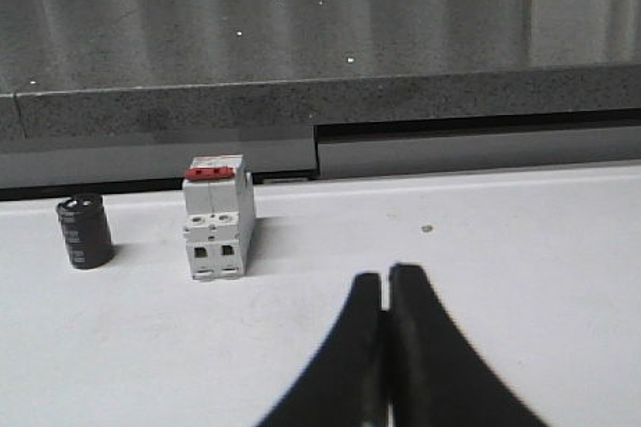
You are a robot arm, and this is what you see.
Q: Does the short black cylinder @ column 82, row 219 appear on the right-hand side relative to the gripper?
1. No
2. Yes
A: 1. No
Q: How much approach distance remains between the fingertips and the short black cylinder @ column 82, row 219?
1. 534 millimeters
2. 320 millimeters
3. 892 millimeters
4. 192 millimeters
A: 2. 320 millimeters
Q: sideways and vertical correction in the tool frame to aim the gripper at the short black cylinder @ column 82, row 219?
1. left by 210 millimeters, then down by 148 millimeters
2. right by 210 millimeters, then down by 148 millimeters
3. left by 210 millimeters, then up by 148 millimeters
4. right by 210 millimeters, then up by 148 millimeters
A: 1. left by 210 millimeters, then down by 148 millimeters
